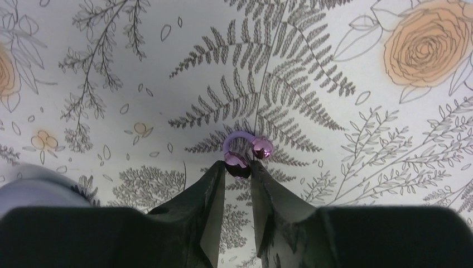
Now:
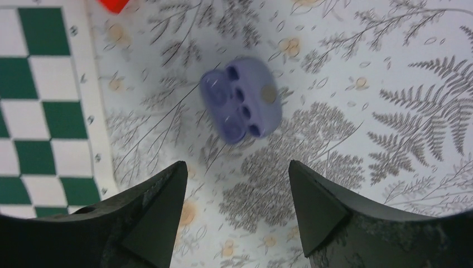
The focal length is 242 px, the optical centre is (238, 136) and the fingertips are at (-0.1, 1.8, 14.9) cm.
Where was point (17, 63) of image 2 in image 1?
out of view
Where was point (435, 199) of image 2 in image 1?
[354, 191]
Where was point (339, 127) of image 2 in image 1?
[166, 181]
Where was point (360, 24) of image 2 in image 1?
[75, 73]
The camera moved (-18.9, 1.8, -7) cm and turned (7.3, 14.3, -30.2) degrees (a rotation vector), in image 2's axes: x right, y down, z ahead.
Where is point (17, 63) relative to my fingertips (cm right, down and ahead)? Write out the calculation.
In image 1: out of view, so can't triangulate
Estimated depth ~ 20.2 cm
Right of the camera ~ -18.7 cm
Down from the camera ~ -6.2 cm
Offset = (right, down, depth) - fingertips = (-18.7, -6.2, 20.2) - (-0.1, 1.8, 14.9) = (-18.6, -8.0, 5.3) cm
Between the fingers? no
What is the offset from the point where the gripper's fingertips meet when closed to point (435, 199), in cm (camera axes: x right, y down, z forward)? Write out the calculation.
In image 1: (354, 191)
Lens distortion: small
Corrected for the turn = (354, 191) rotated by (-7.3, -14.3, 30.2) degrees = (244, 254)
Shift in x = 244 - 435 = -191 px
Pixels from centre = 244 - 238 = 6 px
Depth = (focal length * move right - pixels from centre * move ahead) / shift = (242 * (-18.9) - 6 * (-7)) / (-191) = (-4573.8 - (-42)) / (-191) = -4531.8 / (-191) = 23.7 cm
Right of the camera ~ 19.6 cm
Down from the camera ~ 6.2 cm
Offset = (right, down, depth) - fingertips = (19.6, 6.2, 23.7) - (-0.1, 1.8, 14.9) = (19.7, 4.4, 8.8) cm
Between the fingers? no
